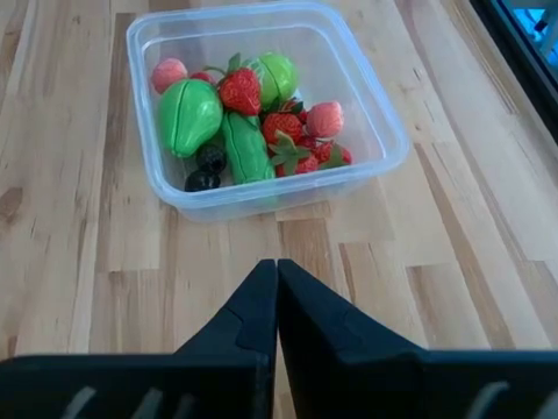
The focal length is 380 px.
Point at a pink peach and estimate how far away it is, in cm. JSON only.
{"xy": [326, 112], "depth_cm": 29.2}
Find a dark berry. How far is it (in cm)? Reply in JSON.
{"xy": [202, 180], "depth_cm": 29.1}
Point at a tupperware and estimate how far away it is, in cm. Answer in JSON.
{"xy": [298, 29], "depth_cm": 32.2}
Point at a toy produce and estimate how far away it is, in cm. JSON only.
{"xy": [241, 108], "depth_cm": 29.0}
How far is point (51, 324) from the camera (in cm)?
24.3
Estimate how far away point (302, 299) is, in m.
0.08
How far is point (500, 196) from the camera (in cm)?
32.1
